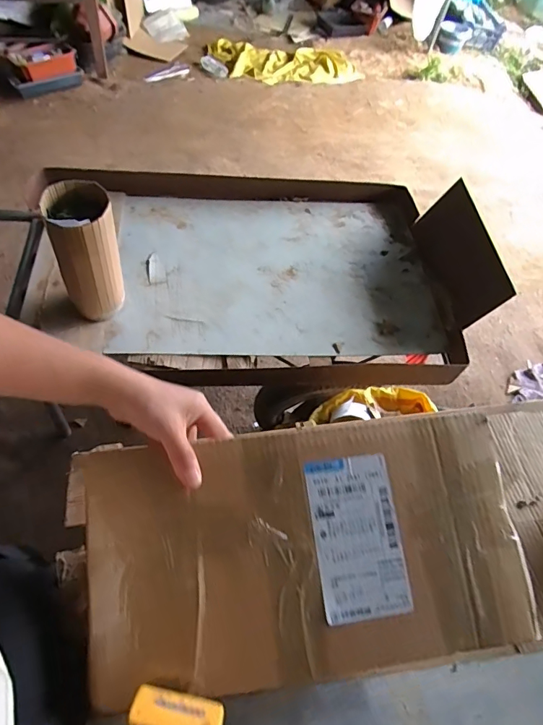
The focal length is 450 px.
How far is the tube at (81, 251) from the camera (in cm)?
95.3
